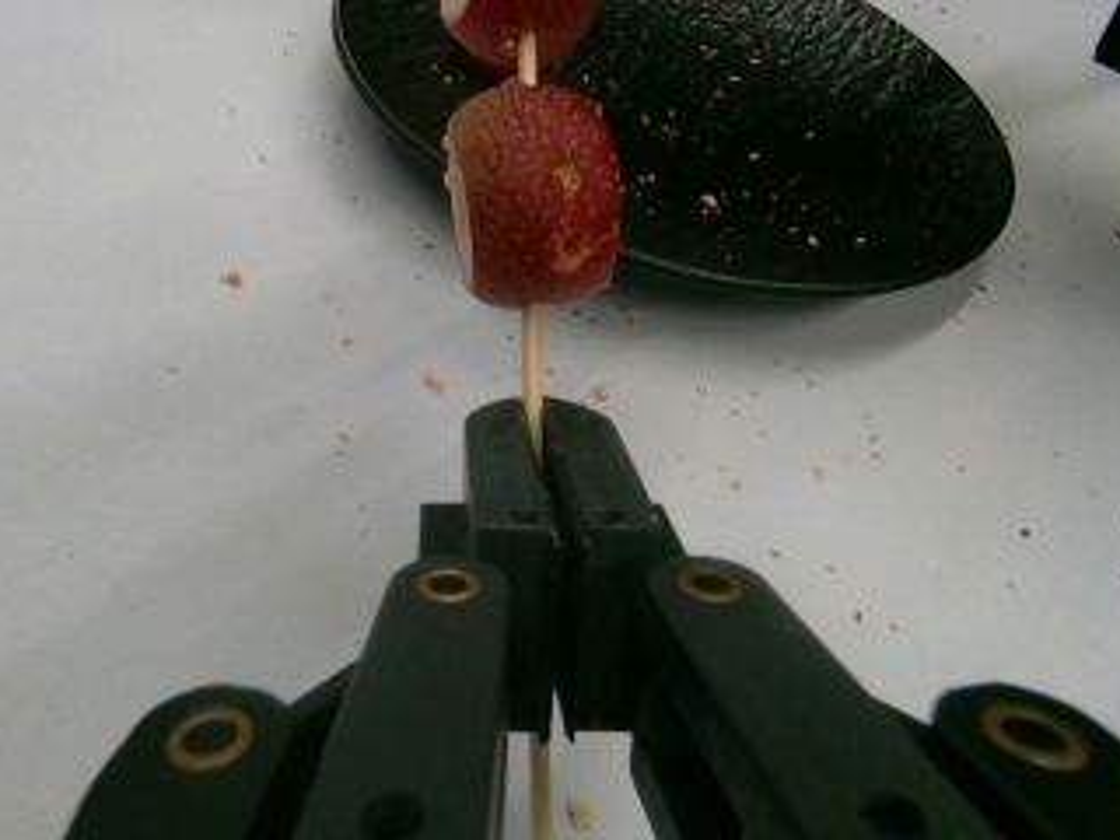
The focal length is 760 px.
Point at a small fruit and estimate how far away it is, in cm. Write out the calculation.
Location: (530, 148)
Edges: (532, 85), (532, 302)
Size in the image = 302 - 85 = 217 px
Real size ≈ 2.7 cm
Distance = focal length × real size / size in the image = 760 × 2.7 / 217 = 9.5 cm
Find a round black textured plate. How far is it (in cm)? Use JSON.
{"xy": [813, 152], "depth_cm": 23.6}
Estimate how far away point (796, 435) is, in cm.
17.7
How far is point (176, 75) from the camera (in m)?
0.224
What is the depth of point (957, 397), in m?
0.193
